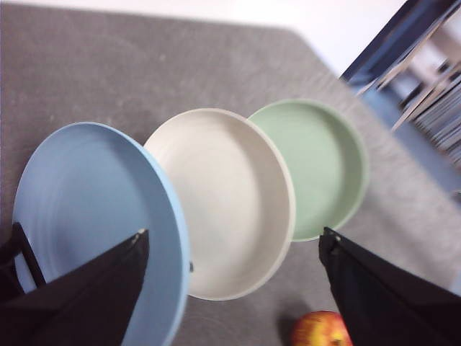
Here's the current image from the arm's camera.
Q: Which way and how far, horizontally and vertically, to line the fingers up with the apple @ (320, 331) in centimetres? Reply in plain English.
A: Needs 9.4 centimeters to the right and 22.0 centimeters down to point at the apple @ (320, 331).
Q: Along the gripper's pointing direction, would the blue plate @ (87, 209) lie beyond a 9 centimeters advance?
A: yes
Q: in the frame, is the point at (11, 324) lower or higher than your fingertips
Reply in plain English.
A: The point at (11, 324) is lower in the frame.
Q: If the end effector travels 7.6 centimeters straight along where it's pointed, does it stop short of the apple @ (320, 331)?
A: yes
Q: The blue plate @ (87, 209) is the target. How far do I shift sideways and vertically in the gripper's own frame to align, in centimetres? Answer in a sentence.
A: The sideways and vertical offset from the gripper's axis to the blue plate @ (87, 209) is 13.4 centimeters to the left and 6.2 centimeters down.
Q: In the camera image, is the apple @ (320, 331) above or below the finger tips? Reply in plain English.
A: In the camera image, the apple @ (320, 331) is below the finger tips.
